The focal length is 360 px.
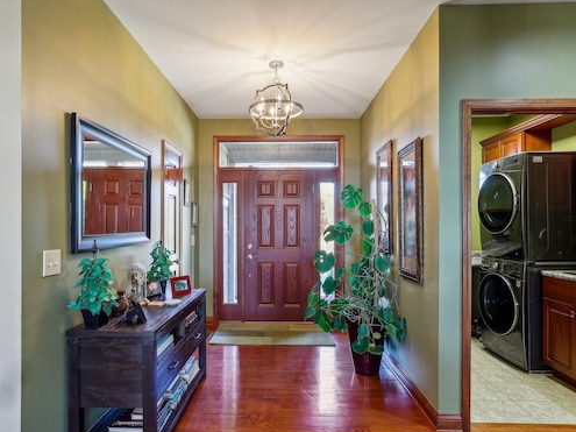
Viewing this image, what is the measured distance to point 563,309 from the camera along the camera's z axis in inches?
117

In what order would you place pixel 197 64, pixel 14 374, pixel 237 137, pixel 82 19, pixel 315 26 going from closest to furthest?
pixel 14 374
pixel 82 19
pixel 315 26
pixel 197 64
pixel 237 137

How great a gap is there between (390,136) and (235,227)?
7.90ft

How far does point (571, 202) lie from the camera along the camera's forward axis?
3290mm

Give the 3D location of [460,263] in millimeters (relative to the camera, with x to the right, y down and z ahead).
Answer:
(1110, 311, 2351)

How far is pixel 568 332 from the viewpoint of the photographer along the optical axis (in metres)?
2.92

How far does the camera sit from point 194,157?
4715 mm

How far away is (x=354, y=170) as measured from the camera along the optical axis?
193 inches

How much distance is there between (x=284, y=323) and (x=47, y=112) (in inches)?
152

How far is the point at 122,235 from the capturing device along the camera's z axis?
249 centimetres

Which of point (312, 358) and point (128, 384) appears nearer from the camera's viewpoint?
point (128, 384)

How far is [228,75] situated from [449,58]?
6.38 feet

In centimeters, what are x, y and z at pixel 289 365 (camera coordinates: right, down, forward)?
(1, 142, 340)

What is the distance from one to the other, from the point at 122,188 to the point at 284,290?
293cm

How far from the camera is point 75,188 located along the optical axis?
1932 mm

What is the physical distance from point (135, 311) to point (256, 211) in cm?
305

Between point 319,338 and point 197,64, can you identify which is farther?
point 319,338

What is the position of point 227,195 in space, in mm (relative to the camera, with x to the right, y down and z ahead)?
(-832, -282, 4944)

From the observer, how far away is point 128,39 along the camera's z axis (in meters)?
2.67

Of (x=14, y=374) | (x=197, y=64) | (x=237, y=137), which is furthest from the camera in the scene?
(x=237, y=137)

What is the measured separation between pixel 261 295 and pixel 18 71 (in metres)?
3.83

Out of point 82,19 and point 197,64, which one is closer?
point 82,19

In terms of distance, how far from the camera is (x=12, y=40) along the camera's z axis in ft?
5.29
